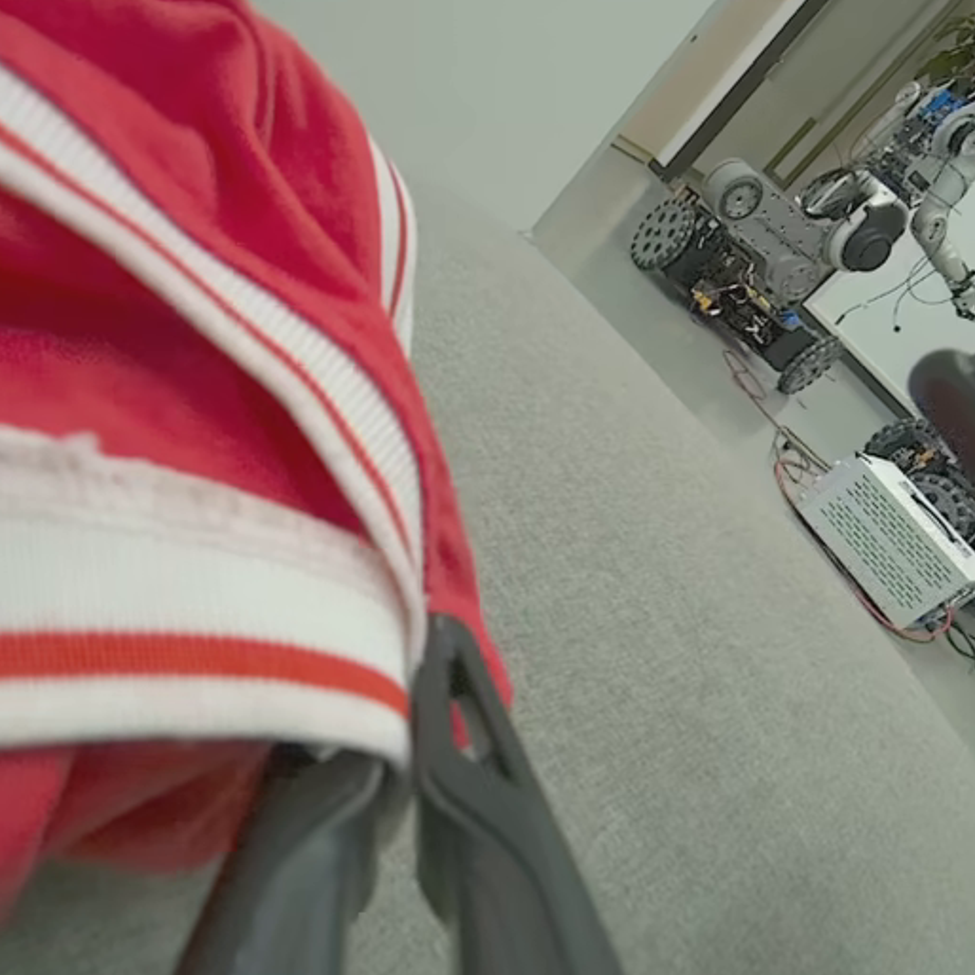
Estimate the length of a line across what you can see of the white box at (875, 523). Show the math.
Real span ≈ 34.1 cm
Edge pixels: (828, 471), (949, 605)
Apparent span = √((949 − 828)² + (605 − 471)²) = 181 px
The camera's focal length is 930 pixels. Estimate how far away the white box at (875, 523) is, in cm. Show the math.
Depth = focal length × real span / apparent span = 930 × 34.1 / 181 = 175.2 cm
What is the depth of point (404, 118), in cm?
85.0
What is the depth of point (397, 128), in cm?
85.0
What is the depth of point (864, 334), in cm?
308.8
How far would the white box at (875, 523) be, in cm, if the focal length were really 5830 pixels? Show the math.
Depth = focal length × real span / apparent span = 5830 × 34.1 / 181 = 1098.4 cm
